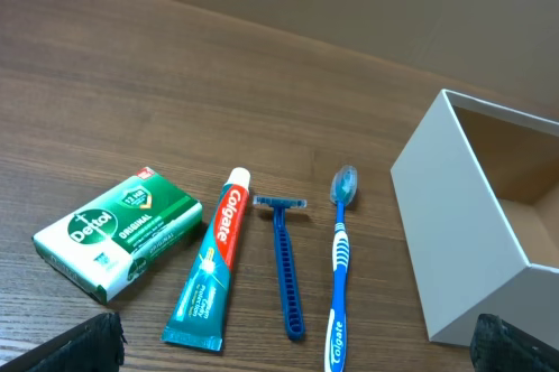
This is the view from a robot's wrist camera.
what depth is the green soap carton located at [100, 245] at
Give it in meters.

0.213

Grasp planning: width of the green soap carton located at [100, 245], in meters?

0.053

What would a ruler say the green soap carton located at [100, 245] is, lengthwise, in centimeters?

8.6

